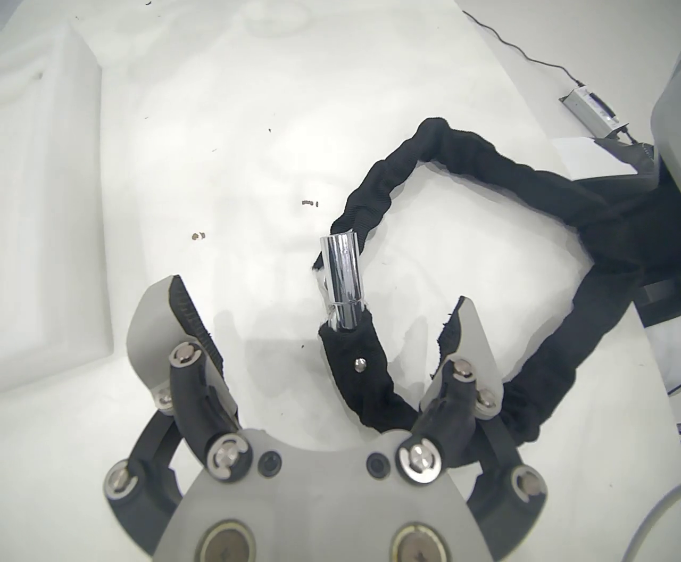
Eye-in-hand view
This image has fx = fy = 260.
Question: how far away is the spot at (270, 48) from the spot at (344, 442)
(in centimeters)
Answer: about 33.9 cm

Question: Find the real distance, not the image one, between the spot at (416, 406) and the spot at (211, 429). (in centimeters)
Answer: about 11.3 cm

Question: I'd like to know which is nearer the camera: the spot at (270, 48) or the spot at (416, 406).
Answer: the spot at (416, 406)

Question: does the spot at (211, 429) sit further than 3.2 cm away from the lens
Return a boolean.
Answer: true

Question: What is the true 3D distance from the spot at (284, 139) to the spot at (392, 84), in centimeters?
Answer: about 11.4 cm

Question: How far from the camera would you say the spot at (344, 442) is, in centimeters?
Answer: about 13.4 cm

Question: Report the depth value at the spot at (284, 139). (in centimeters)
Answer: about 20.1 cm

